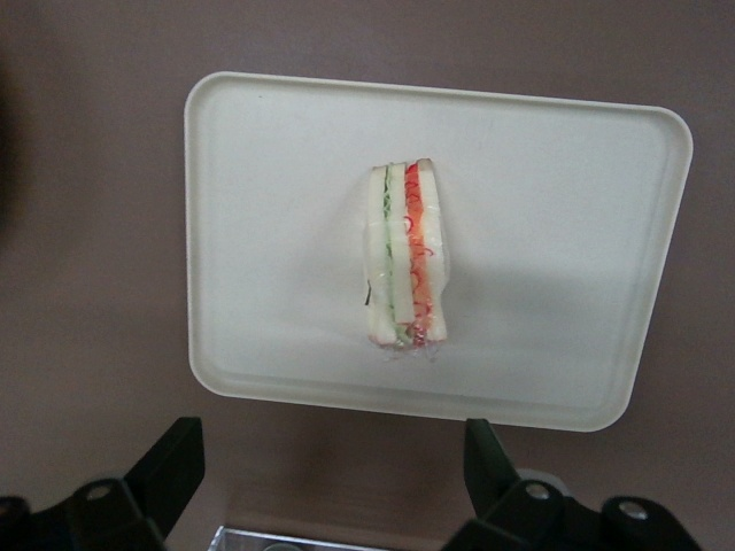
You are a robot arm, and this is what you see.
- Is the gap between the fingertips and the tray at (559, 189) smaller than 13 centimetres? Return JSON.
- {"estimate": false}
